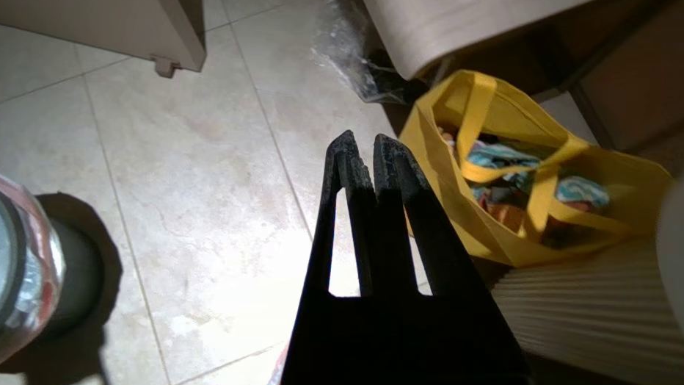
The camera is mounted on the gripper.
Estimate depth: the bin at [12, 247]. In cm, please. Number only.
56.7
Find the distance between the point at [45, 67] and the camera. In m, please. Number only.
0.908
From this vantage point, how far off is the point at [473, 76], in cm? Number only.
52.4
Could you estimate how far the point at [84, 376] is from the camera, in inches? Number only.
31.2
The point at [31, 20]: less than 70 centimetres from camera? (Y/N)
N.
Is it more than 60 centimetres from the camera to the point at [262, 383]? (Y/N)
Y.
